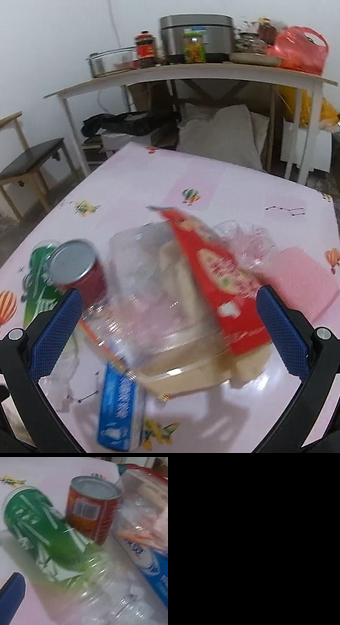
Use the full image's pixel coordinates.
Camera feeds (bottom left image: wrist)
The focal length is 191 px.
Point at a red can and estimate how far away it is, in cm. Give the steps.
Pixel: (93, 509)
Opposite edges: (68, 499), (114, 515)
Size in the image = √((114 - 68)² + (515 - 499)²) = 49 px
Physical size ≈ 5.9 cm
Depth = focal length · physical size / size in the image = 191 · 5.9 / 49 = 23.0 cm
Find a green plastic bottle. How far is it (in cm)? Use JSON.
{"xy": [51, 538], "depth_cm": 18.9}
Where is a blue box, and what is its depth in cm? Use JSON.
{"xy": [166, 582], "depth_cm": 21.3}
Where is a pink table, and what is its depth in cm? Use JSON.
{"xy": [45, 480], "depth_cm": 42.7}
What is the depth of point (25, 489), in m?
0.236
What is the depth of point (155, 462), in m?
1.745
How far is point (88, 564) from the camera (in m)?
0.174
